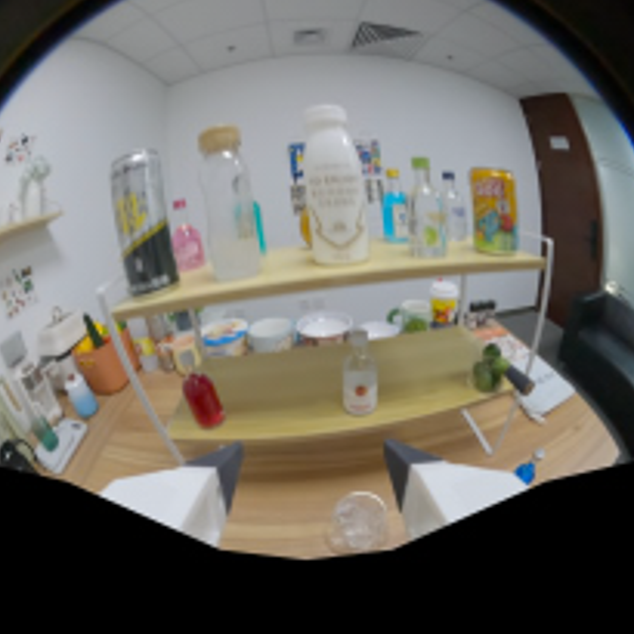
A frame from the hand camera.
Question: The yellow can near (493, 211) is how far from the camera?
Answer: I'd estimate 8.4 inches.

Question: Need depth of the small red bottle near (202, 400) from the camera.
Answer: 10.8 inches from the camera.

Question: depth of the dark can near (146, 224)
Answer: Maybe 7.8 inches.

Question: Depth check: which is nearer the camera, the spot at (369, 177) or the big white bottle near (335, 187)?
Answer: The big white bottle near (335, 187) is closer.

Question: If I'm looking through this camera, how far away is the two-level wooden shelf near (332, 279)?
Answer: It's 8.3 inches away.

